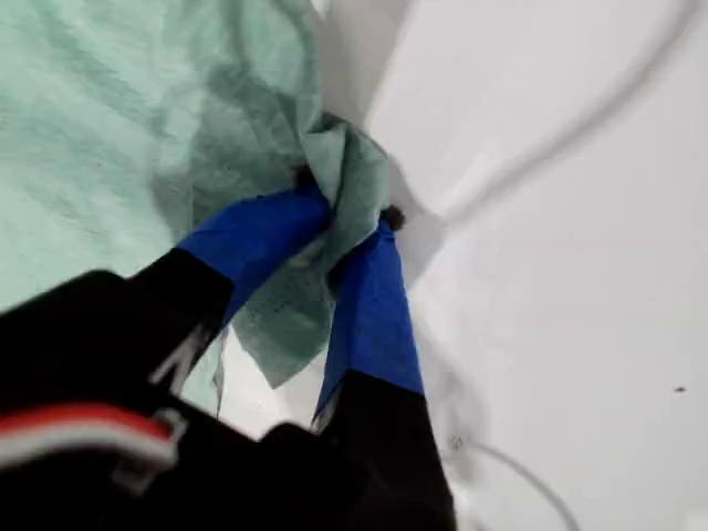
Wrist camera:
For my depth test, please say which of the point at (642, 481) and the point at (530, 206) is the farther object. point at (642, 481)
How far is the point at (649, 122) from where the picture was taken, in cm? 12.9
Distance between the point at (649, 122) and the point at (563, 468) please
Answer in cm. 12.8
